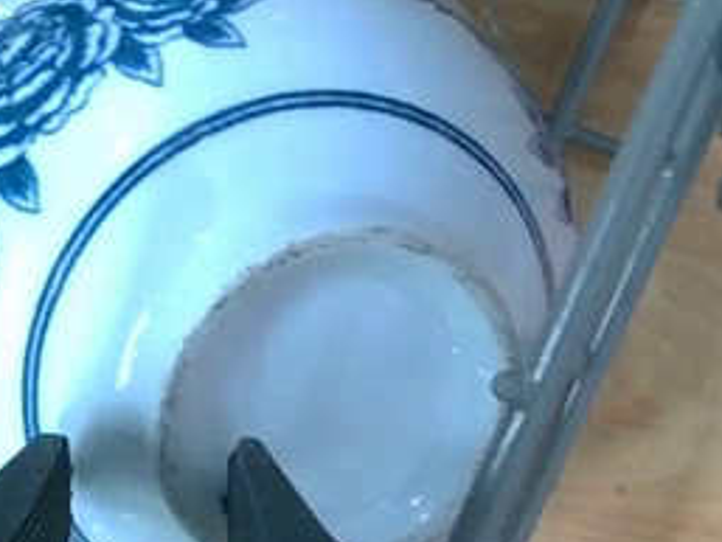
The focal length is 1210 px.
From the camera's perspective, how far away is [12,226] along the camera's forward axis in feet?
0.48

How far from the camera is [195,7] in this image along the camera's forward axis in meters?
0.15

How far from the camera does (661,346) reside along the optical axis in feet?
0.73

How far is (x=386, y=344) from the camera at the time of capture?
15.4 cm

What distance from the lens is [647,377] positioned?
22.3 centimetres

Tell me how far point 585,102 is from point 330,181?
3.57 inches

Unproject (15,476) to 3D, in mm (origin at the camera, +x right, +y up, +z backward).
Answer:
(-36, -21, -122)

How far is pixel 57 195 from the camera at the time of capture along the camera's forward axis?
14.6cm

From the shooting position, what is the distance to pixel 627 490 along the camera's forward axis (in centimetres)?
22.4

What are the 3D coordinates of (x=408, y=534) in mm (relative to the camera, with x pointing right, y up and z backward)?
(6, -35, -162)

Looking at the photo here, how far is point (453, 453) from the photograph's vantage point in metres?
0.16

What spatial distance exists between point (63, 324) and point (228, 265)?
0.02 meters

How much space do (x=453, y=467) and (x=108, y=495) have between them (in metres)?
0.04

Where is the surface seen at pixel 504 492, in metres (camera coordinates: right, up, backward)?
(0.018, -0.028, -0.157)

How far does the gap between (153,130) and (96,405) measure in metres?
0.03

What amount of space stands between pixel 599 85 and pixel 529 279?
0.238 feet

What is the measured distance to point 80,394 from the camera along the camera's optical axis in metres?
0.15
